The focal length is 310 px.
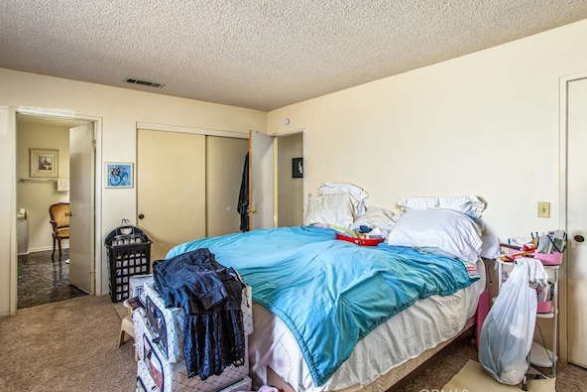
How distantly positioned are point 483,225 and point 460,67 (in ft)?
4.48

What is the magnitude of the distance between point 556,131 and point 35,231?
738cm

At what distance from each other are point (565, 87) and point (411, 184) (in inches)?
51.5

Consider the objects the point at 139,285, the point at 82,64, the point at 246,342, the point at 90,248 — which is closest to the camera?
the point at 246,342

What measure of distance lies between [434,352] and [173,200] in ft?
10.9

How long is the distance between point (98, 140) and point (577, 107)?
4.32 metres

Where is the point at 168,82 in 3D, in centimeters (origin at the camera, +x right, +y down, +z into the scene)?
(-138, -124, 333)

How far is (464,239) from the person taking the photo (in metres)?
2.31

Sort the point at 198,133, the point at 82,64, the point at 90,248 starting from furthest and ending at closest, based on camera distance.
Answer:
the point at 198,133
the point at 90,248
the point at 82,64

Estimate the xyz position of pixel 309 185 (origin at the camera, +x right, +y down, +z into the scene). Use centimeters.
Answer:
(21, -15, 414)

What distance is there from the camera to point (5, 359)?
2.16 m

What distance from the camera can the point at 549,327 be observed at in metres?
2.31

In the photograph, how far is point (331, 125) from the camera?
3.83 m

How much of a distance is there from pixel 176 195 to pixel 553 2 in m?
3.97

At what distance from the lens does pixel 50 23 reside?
2.06 metres

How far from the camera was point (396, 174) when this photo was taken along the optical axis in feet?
10.5

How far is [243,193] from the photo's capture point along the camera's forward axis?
182 inches

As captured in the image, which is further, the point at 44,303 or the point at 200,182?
the point at 200,182

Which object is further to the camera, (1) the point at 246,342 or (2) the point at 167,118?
(2) the point at 167,118

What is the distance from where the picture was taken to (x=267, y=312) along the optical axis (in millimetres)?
1504

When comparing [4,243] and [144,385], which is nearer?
[144,385]

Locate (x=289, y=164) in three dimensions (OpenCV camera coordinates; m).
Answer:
(-0.08, -0.53, 5.12)

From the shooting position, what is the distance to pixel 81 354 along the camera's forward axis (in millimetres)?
2230
